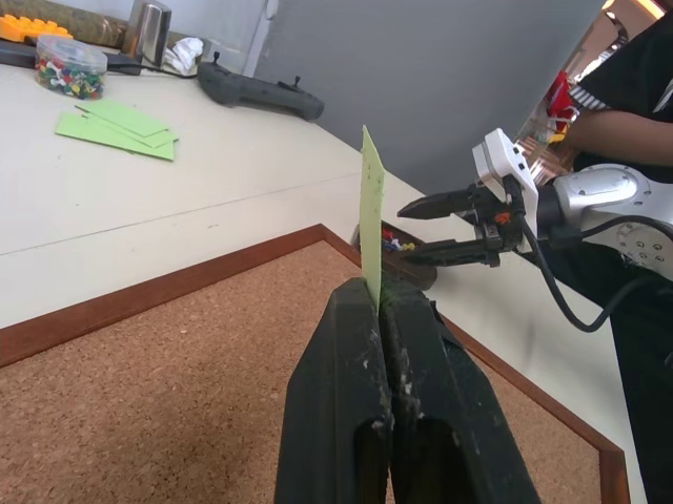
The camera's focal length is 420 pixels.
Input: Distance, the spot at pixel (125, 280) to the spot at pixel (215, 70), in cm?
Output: 50.1 centimeters
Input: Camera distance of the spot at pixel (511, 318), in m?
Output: 0.437 meters
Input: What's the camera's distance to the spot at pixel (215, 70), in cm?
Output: 64.0 centimeters
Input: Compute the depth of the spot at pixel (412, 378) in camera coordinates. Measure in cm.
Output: 6.1 centimeters
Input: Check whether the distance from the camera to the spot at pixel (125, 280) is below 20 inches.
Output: yes
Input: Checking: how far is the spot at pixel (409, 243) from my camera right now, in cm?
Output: 45.0 centimeters
